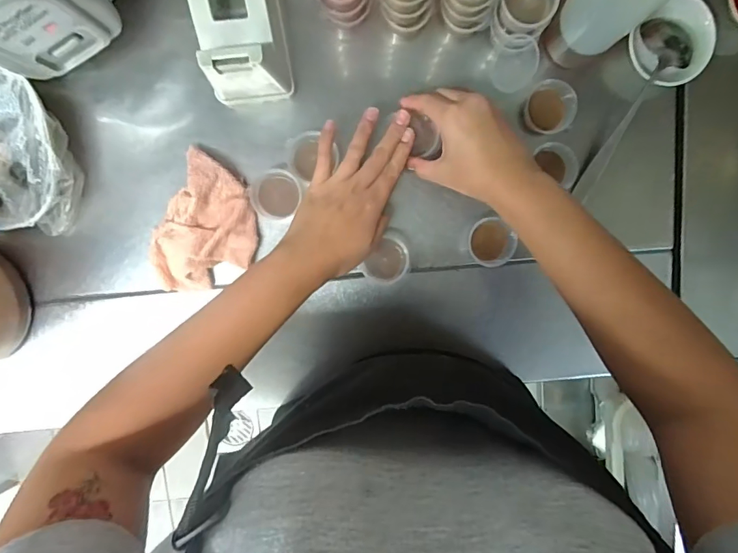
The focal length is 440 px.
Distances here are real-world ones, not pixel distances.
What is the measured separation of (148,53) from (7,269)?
0.265m

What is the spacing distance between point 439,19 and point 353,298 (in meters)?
0.299

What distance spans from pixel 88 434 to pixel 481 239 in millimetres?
389

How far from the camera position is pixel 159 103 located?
48.4cm

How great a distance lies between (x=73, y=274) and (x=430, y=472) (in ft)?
1.500

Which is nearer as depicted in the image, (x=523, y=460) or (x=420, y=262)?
(x=523, y=460)

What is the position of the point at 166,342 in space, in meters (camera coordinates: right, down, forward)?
(-0.161, 0.054, 0.363)

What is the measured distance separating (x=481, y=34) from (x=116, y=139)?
0.399 m

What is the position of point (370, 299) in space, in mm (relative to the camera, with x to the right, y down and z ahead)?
(3, 27, 499)

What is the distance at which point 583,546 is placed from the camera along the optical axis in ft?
0.586

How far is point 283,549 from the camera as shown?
0.181m

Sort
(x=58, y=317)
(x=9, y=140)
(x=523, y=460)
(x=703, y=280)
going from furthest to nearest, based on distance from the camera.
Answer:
1. (x=703, y=280)
2. (x=58, y=317)
3. (x=9, y=140)
4. (x=523, y=460)

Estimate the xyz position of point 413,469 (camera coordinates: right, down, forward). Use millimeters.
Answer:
(24, 104, 229)

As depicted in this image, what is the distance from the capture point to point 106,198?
0.495 metres

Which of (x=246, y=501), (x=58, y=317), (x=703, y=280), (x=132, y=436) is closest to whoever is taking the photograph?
(x=246, y=501)

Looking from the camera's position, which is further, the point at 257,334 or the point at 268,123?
the point at 268,123

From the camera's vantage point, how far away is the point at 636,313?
291 mm

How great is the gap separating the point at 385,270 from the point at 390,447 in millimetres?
256

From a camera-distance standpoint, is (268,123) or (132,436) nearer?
(132,436)

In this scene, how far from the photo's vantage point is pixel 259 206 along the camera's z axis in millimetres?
475

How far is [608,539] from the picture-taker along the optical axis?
0.184 m

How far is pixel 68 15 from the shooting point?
1.224 ft

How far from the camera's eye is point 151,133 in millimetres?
486
